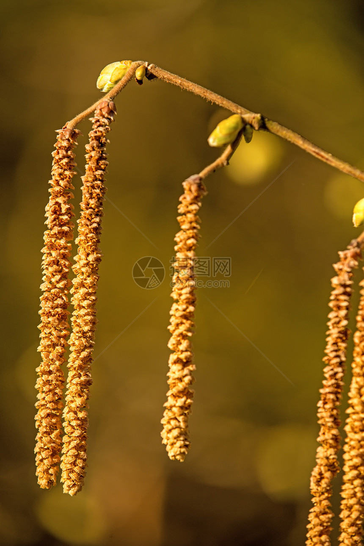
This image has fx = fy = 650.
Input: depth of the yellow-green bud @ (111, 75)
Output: 0.107 m
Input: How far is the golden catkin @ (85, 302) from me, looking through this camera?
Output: 0.099 m
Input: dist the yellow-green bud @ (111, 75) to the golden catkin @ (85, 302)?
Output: 0.038 m
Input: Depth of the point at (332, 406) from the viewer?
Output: 0.096 m
